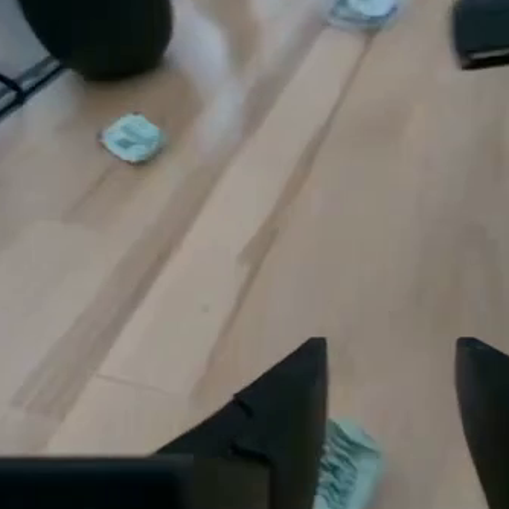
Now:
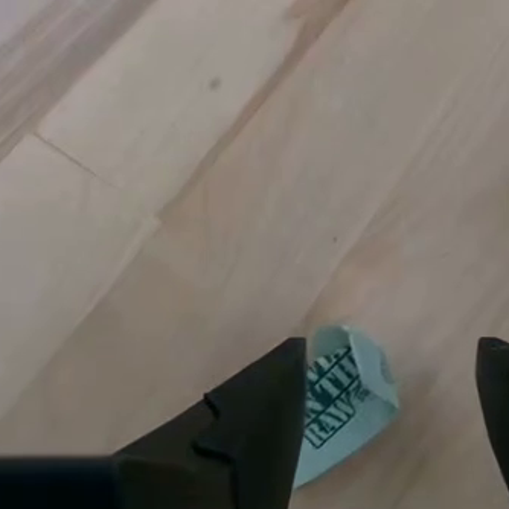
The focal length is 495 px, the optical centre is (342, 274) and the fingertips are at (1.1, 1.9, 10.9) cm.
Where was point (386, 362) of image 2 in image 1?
[369, 436]
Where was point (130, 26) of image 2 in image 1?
[146, 294]
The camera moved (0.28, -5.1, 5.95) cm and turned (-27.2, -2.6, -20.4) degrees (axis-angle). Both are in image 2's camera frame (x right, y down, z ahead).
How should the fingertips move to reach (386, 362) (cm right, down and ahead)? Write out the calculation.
Same point in image 1: (369, 436)
Lens distortion: small
With the camera's turn undone = (369, 436) rotated by (27.2, 2.6, 20.4) degrees = (375, 203)
Disparity in y = 203 - 362 = -159 px
Pixels from centre = 203 - 274 = -71 px
Depth = (focal length * move down - pixels from centre * move ahead) / disparity = (495 * (-5.1) - (-71) * 5.95) / (-159) = (-2524.5 - (-422.45)) / (-159) = -2102.05 / (-159) = 13.2 cm
Right of the camera = (x - centre x) * depth / focal length = (386 - 342) * 13.2 / 495 = 1.2 cm
Down from the camera = (y - centre y) * depth / focal length = (362 - 274) * 13.2 / 495 = 2.3 cm
Offset = (right, down, depth) - fingertips = (1.2, 2.3, 13.2) - (1.1, 1.9, 10.9) = (0.1, 0.4, 2.3) cm
Between the fingers? no
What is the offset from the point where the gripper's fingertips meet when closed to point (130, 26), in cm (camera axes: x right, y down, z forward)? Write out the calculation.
Same point in image 1: (146, 294)
Lens distortion: small
With the camera's turn undone = (146, 294) rotated by (27.2, 2.6, 20.4) degrees = (198, -27)
Disparity in x = 198 - 130 = 68 px
Pixels from centre = 198 - 342 = -144 px
Depth = (focal length * move right - pixels from centre * move ahead) / disparity = (495 * 0.28 - (-144) * 5.95) / 68 = (138.6 - (-856.8)) / 68 = 995.4 / 68 = 14.6 cm
Right of the camera = (x - centre x) * depth / focal length = (130 - 342) * 14.6 / 495 = -6.3 cm
Down from the camera = (y - centre y) * depth / focal length = (26 - 274) * 14.6 / 495 = -7.3 cm
Offset = (right, down, depth) - fingertips = (-6.3, -7.3, 14.6) - (1.1, 1.9, 10.9) = (-7.4, -9.2, 3.7) cm
Between the fingers? no
